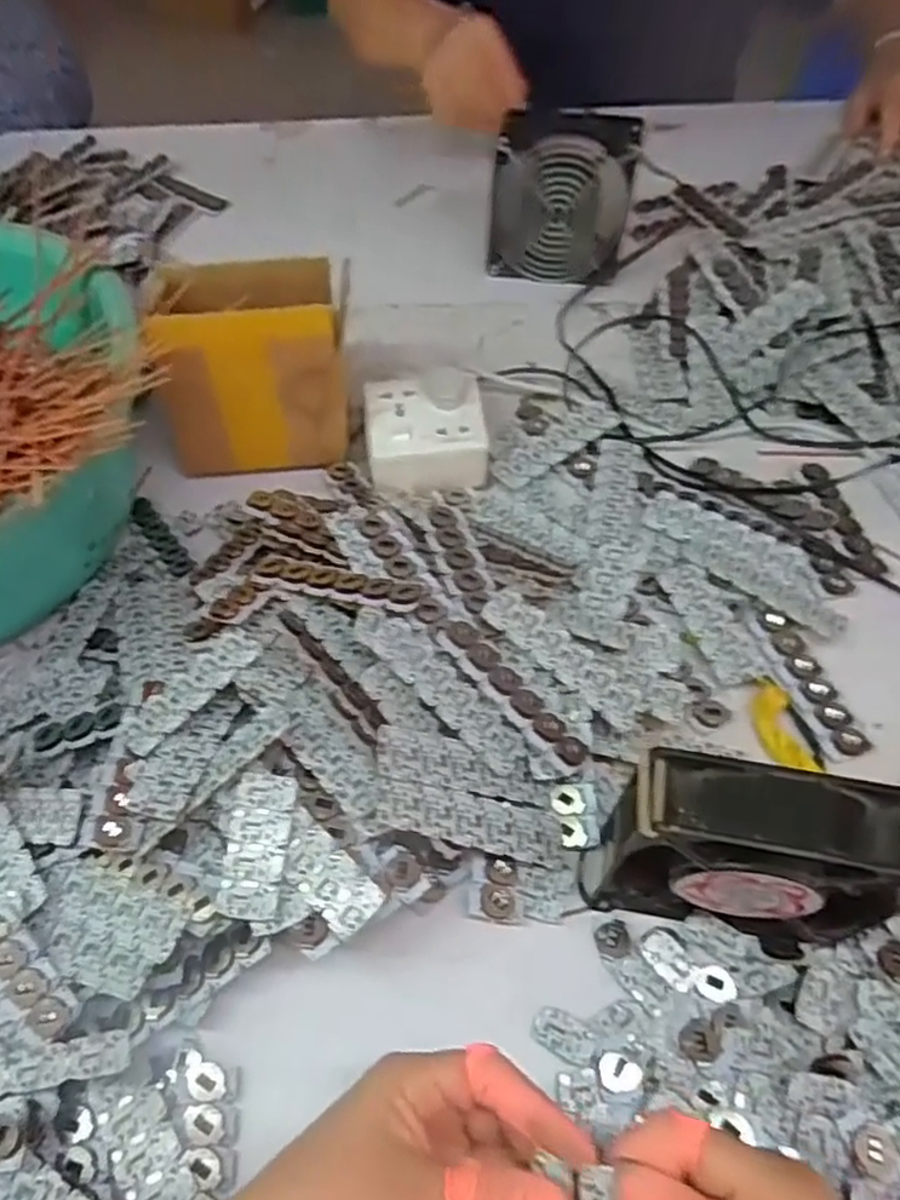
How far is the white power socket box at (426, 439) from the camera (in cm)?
58.3
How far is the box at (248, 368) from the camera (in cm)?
56.2
